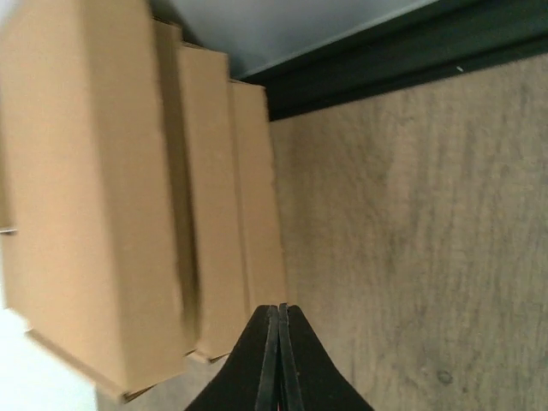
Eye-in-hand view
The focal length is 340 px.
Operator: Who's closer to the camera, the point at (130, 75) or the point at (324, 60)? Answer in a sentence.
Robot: Looking at the point at (130, 75) and the point at (324, 60), the camera sits closer to the point at (130, 75).
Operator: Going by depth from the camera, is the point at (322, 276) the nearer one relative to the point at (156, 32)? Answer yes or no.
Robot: No.
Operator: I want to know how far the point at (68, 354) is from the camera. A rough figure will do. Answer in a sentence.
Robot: The depth of the point at (68, 354) is 0.19 m.
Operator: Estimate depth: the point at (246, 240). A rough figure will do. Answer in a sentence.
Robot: From the lens, the point at (246, 240) is about 0.23 m away.
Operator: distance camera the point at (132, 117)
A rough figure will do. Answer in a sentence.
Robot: Measured from the camera, the point at (132, 117) is 0.15 m away.
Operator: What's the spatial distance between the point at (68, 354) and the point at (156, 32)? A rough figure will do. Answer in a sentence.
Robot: The distance separating the point at (68, 354) and the point at (156, 32) is roughly 0.19 m.
